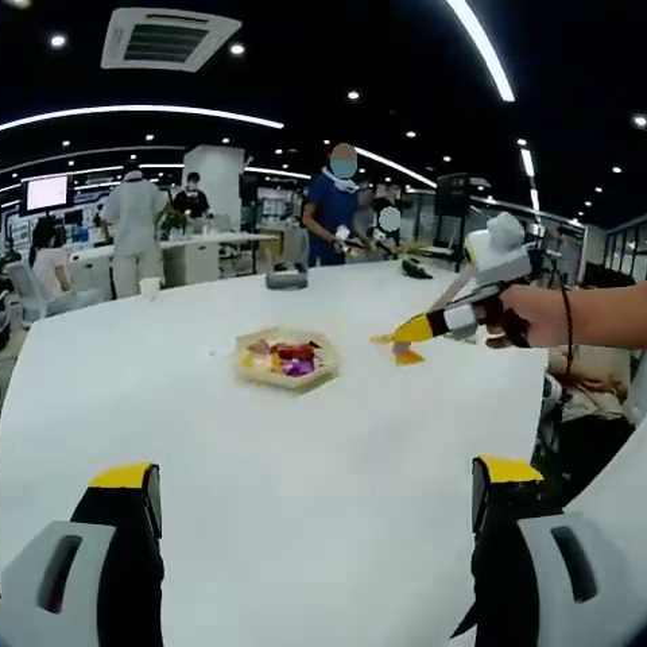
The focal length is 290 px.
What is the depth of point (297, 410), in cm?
43.3
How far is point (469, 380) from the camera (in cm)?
53.2
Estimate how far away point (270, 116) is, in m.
3.630
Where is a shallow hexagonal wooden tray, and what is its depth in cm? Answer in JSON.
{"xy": [254, 371], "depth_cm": 47.8}
